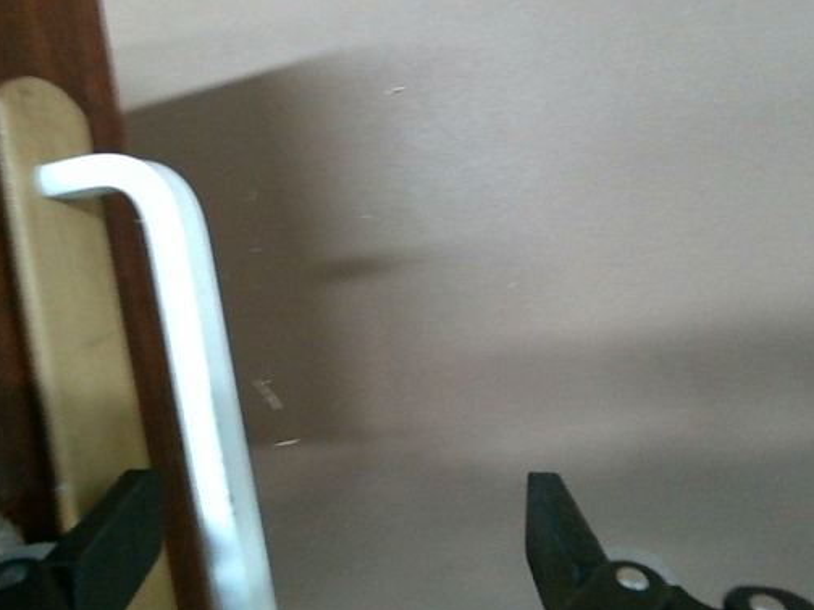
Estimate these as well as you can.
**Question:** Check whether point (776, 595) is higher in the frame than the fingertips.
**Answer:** no

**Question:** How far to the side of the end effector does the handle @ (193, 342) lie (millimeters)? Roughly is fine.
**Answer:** 31 millimeters left

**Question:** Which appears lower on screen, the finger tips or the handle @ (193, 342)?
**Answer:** the finger tips

